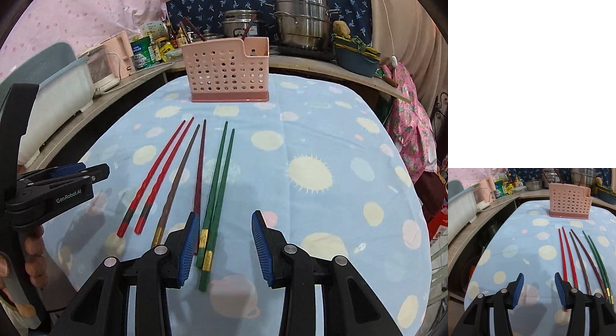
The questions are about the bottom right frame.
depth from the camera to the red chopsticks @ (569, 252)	19.8 cm
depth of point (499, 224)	60.6 cm
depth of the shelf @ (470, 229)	27.7 cm
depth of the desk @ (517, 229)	29.2 cm
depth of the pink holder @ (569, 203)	26.6 cm
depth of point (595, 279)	14.3 cm
